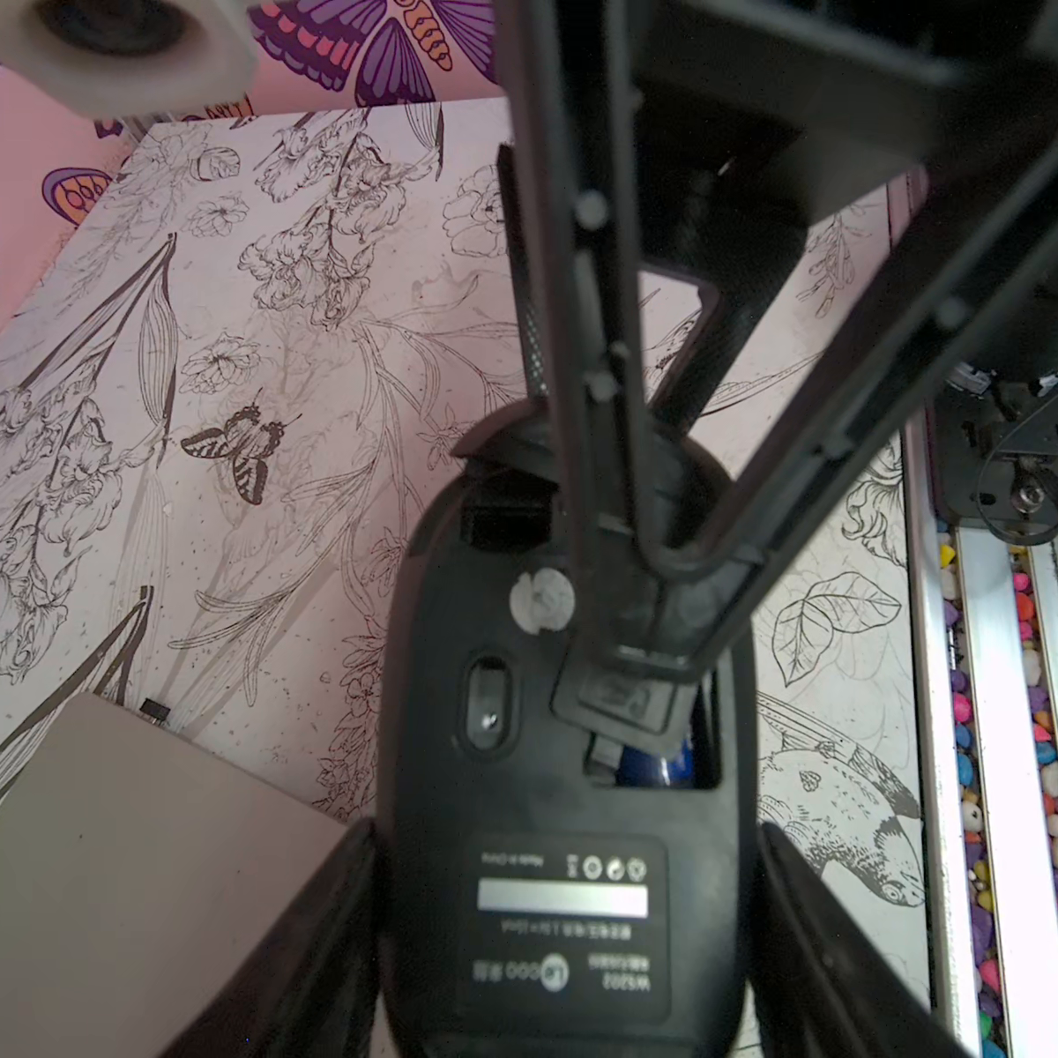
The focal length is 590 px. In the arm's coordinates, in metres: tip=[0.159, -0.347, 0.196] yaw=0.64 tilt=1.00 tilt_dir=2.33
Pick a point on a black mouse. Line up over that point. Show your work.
Black mouse: at (565, 927)
Going straight down, the gripper lands at: (569, 854)
Offset right in the image ≈ 0.003 m
Offset up in the image ≈ -0.008 m
Image right, in the arm's axes = (cos(yaw), sin(yaw)) = (cos(0.64), sin(0.64)) = (0.802, 0.597)
Image up, in the arm's axes = (-sin(yaw), cos(yaw)) = (-0.597, 0.802)
Move = offset right × image right + offset up × image up = 0.003 × (0.802, 0.597) + (-0.008) × (-0.597, 0.802) = (0.007, -0.005) m
New position = tip + move = (0.159, -0.347) + (0.007, -0.005) = (0.166, -0.352) m
Length of the move = √(0.007² + (-0.005)²) = 0.009 m
Lined up before the move (within 0.02 m)? 0.009 < 0.02, so yes
